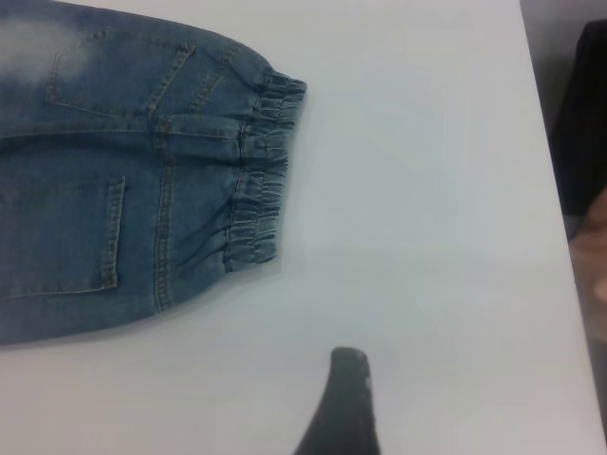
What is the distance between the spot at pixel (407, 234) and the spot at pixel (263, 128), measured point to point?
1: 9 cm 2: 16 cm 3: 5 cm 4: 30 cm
2
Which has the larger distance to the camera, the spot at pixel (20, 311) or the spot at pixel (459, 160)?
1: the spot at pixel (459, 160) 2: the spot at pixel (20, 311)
1
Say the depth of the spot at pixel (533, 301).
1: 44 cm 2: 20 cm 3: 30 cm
1
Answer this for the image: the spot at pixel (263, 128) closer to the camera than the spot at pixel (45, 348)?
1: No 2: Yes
1
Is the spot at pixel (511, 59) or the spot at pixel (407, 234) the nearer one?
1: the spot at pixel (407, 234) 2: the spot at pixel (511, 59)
1
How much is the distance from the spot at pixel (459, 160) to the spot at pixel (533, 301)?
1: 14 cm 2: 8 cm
1
